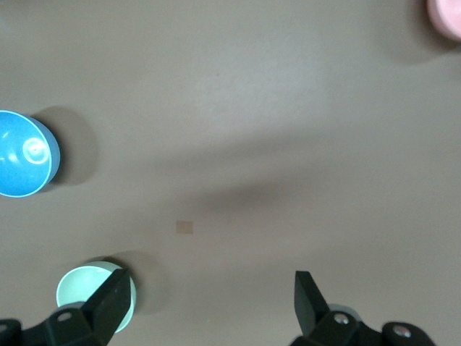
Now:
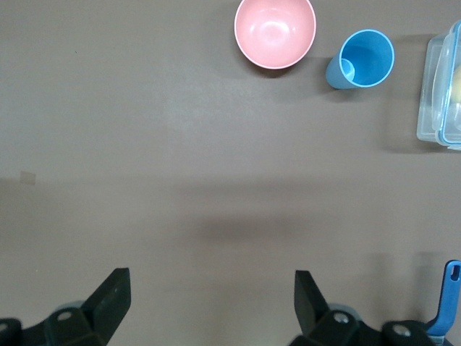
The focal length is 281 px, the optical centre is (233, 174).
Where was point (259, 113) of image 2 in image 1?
[451, 99]
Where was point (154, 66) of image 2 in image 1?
[313, 69]
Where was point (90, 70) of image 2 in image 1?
[237, 91]
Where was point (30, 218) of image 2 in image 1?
[193, 269]
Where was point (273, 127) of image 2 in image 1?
out of view
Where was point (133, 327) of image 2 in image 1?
out of view
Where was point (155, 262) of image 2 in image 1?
[340, 292]
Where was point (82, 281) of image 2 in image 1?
[259, 325]
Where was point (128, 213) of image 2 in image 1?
[303, 245]
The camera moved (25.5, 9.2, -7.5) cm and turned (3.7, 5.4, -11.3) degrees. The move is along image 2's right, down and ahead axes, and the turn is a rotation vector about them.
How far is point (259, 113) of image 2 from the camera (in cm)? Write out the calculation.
In image 1: (451, 99)
Lens distortion: small
Corrected for the turn = (451, 99) rotated by (-3.7, -5.4, 11.3) degrees = (417, 160)
Shift in x = 417 − 259 = 158 px
Pixels from centre = 417 − 233 = 184 px
Depth = (focal length × move right − pixels from centre × move ahead) ÷ shift = (281 × 25.5 − 184 × (-7.5)) ÷ 158 = (7165.5 − (-1380)) ÷ 158 = 8545.5 ÷ 158 = 54.1 cm
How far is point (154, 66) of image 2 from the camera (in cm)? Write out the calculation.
In image 1: (313, 69)
Lens distortion: small
Corrected for the turn = (313, 69) rotated by (-3.7, -5.4, 11.3) degrees = (300, 106)
Shift in x = 300 − 154 = 146 px
Pixels from centre = 300 − 233 = 67 px
Depth = (focal length × move right − pixels from centre × move ahead) ÷ shift = (281 × 25.5 − 67 × (-7.5)) ÷ 146 = (7165.5 − (-502.5)) ÷ 146 = 7668 ÷ 146 = 52.5 cm
